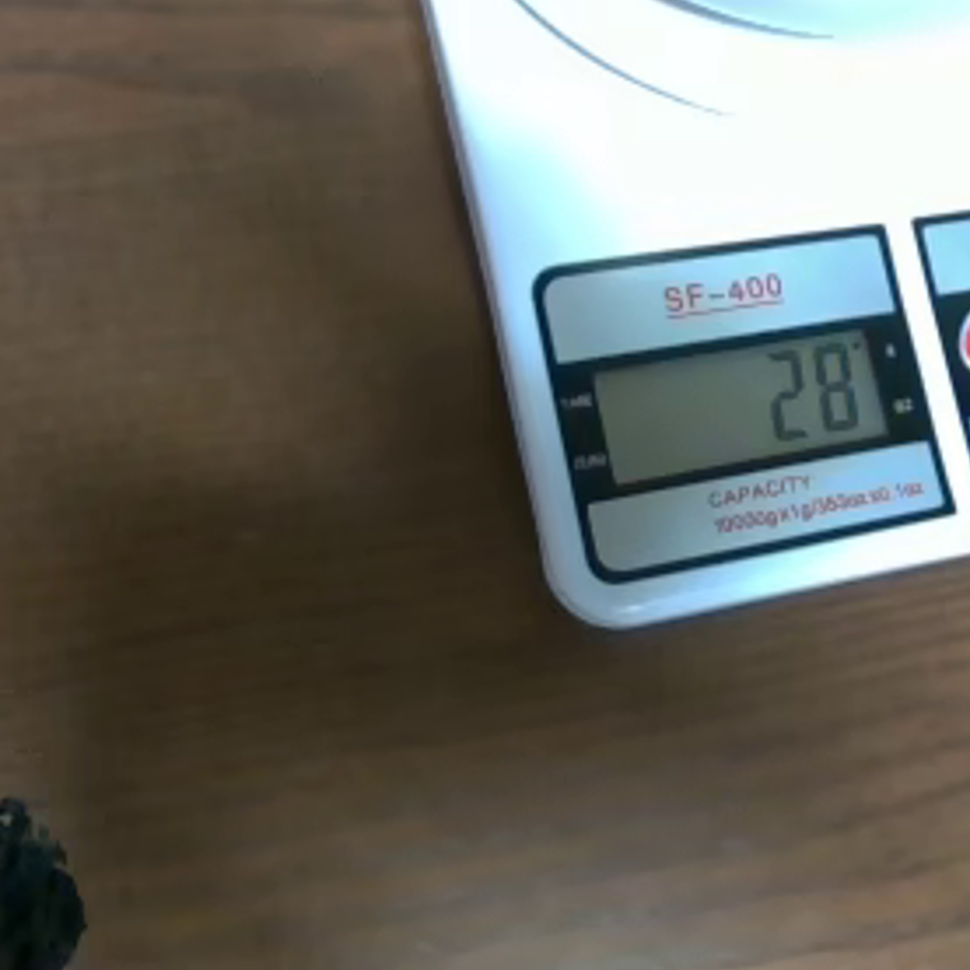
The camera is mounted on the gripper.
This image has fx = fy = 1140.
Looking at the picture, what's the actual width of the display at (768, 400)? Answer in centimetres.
2 cm.
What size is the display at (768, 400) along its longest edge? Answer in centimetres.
5 cm.
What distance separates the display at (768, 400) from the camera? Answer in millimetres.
202 mm.
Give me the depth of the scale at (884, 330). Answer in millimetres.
208 mm.
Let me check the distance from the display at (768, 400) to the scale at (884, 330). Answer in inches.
1 in.
